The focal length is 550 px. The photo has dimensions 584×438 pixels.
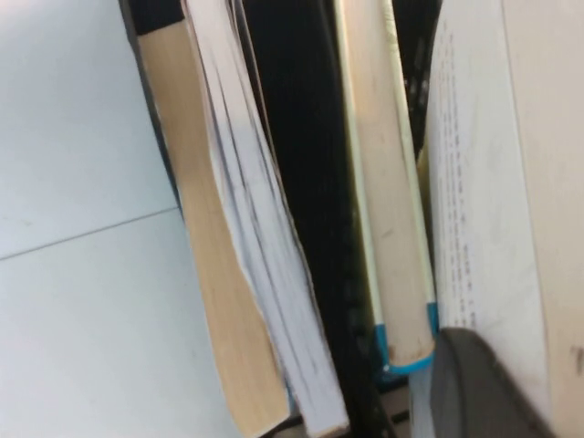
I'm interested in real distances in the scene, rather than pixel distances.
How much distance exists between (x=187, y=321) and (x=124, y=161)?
0.463 feet

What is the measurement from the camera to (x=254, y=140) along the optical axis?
0.186 m

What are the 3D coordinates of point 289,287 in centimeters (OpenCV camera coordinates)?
(0.0, 2.1, 18.5)

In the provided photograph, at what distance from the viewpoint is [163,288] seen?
47.3cm

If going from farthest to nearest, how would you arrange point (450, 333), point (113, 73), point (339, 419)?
point (113, 73)
point (339, 419)
point (450, 333)

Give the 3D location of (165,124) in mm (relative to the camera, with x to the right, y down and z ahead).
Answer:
(-47, -39, 210)

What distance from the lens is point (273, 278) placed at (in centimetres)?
18.5

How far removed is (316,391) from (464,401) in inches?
3.98

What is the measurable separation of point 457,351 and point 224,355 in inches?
4.86

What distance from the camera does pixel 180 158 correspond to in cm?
21.1

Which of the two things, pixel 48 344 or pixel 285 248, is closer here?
pixel 285 248

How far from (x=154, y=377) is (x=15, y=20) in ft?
0.916

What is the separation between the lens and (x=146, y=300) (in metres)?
0.469

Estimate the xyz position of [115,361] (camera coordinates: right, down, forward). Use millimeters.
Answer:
(-142, 111, 454)

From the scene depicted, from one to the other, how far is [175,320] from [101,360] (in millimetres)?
67

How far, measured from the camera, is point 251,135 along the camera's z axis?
0.186 meters

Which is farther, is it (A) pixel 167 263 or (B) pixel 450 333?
(A) pixel 167 263

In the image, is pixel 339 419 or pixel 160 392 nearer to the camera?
pixel 339 419

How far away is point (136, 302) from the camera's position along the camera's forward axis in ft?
1.539

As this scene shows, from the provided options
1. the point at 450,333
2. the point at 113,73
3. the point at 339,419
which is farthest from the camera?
the point at 113,73

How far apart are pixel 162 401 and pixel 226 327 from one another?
263 mm

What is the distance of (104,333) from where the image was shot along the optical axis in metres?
0.464

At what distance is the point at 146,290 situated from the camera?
1.550 ft
